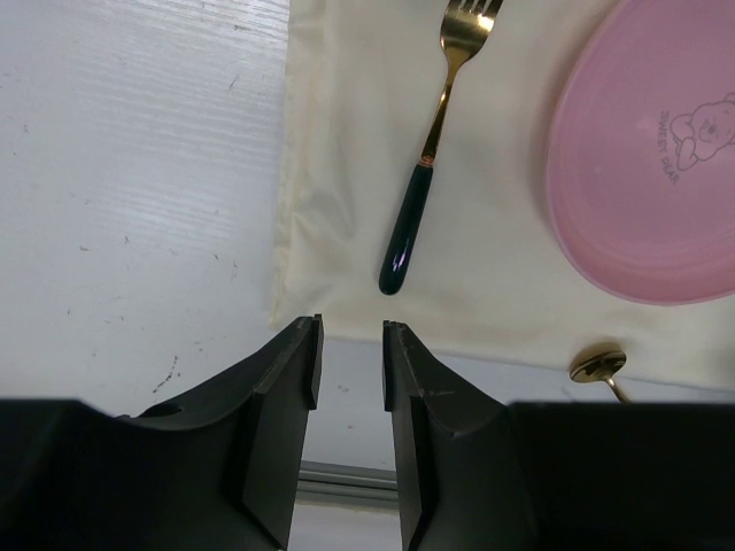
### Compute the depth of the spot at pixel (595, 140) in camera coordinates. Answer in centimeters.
approximately 24.4 centimetres

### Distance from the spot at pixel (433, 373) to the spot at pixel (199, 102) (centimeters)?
approximately 19.7 centimetres

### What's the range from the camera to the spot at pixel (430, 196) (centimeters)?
approximately 25.9 centimetres

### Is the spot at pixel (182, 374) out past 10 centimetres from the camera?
yes

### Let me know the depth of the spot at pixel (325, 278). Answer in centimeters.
approximately 27.8 centimetres

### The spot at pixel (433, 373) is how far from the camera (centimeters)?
approximately 9.7 centimetres

